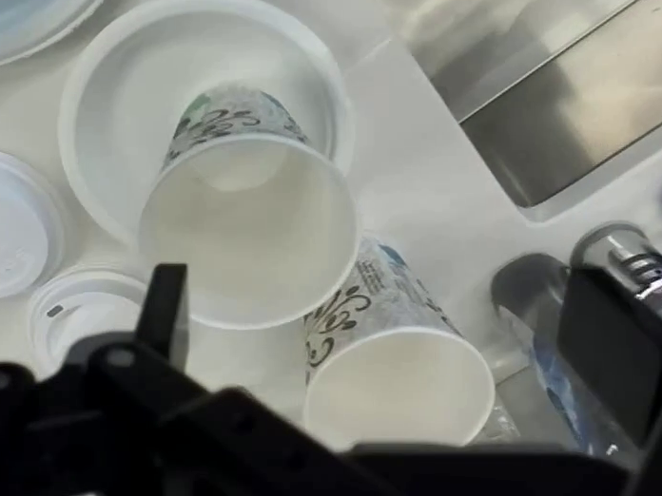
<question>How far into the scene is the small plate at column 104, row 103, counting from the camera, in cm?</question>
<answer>34.8 cm.</answer>
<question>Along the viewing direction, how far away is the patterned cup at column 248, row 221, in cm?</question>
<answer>35.0 cm.</answer>
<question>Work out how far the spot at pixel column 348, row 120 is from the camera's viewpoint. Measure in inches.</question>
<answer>14.6 in.</answer>
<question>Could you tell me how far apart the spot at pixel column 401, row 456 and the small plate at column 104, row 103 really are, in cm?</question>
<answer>29.9 cm.</answer>
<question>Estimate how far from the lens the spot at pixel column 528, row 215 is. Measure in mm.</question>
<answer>439 mm.</answer>
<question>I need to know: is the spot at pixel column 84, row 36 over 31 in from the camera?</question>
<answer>Nope.</answer>
